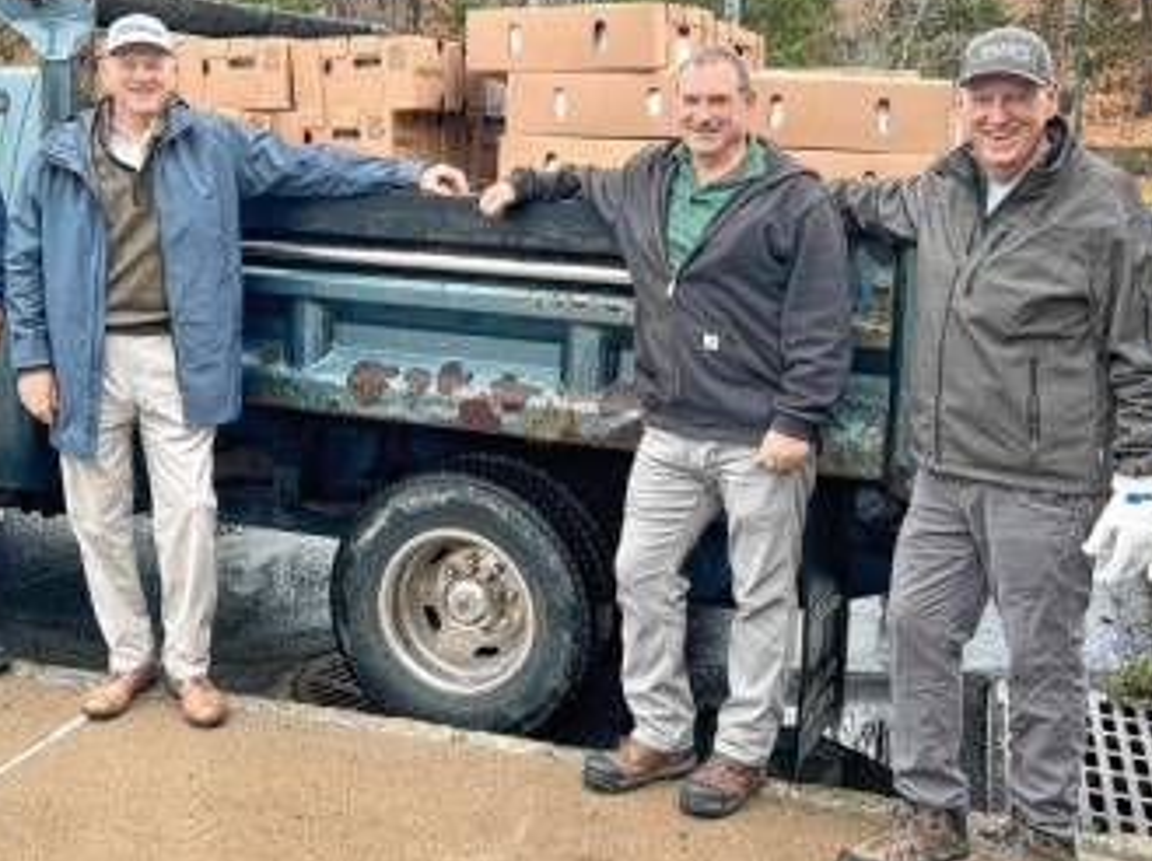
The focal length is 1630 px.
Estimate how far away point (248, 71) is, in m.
5.336
